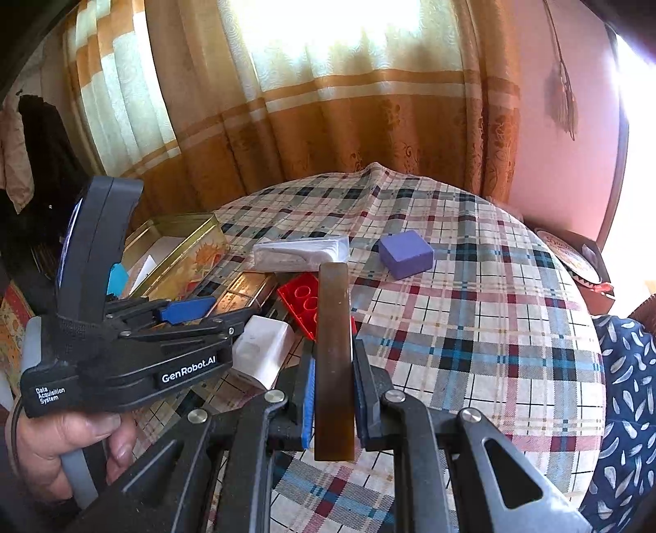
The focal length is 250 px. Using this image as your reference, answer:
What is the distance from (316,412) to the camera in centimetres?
9.2

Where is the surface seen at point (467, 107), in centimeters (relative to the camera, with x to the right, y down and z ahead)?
(29.2, -37.5, 38.2)

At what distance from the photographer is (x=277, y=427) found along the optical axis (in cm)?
6.7

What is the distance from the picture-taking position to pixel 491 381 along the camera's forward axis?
0.400 ft

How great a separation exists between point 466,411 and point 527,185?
784mm

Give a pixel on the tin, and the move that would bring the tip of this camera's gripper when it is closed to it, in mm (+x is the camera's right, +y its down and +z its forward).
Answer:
(246, 293), offset (-74, -27, 81)

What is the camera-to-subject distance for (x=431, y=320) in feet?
0.560

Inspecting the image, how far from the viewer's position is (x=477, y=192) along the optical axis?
499 mm

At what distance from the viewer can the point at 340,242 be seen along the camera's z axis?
0.205 m

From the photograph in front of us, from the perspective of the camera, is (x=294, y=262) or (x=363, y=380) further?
(x=294, y=262)

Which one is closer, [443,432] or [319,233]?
[443,432]

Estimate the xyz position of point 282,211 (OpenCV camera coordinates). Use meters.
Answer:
(-0.070, -0.102, 0.348)

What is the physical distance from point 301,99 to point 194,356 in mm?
679

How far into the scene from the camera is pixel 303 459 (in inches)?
4.66

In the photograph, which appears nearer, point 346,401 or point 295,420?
point 295,420

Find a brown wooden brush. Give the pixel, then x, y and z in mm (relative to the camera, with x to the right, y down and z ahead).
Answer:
(334, 349), at (2, 29, 108)

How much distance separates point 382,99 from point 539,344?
22.50 inches

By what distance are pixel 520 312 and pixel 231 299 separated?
0.236 meters

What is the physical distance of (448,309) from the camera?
0.172 metres
